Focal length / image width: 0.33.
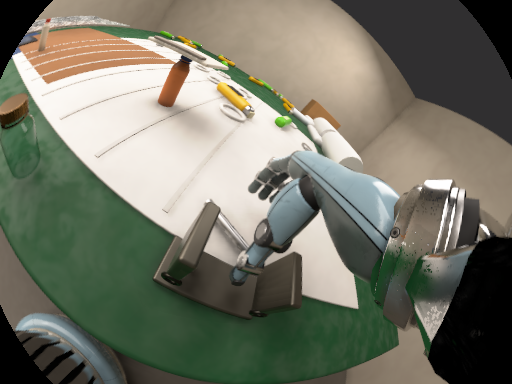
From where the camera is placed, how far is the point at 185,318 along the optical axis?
0.411 feet

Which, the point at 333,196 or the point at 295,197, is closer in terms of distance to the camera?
the point at 333,196

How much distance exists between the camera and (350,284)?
0.33m

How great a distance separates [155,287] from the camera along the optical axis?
0.421ft

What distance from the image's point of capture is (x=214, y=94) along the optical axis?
54.5 cm

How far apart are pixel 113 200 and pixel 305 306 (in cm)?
31.2

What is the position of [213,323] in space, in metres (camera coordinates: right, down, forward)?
(-0.045, 0.141, 0.138)

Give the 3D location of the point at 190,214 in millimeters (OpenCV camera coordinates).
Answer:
(-85, 29, 205)

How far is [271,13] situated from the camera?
145.8cm

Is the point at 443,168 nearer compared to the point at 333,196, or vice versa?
the point at 333,196

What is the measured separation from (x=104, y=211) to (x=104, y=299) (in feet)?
0.31

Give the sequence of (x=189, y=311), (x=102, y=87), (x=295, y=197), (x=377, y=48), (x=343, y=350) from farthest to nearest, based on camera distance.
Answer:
(x=377, y=48) → (x=102, y=87) → (x=343, y=350) → (x=189, y=311) → (x=295, y=197)

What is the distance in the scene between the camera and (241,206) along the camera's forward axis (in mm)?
274

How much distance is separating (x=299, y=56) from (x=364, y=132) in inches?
64.36

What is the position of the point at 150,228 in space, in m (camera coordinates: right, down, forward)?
(-0.120, 0.042, 0.163)

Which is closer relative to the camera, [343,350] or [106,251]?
[106,251]

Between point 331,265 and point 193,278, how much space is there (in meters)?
0.30

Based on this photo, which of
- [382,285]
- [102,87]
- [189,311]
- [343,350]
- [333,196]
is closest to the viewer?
[382,285]

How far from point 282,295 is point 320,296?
0.19m

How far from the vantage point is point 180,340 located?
10.6 centimetres

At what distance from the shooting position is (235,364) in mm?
113

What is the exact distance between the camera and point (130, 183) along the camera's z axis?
0.560 ft

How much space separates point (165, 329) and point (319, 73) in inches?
112.10
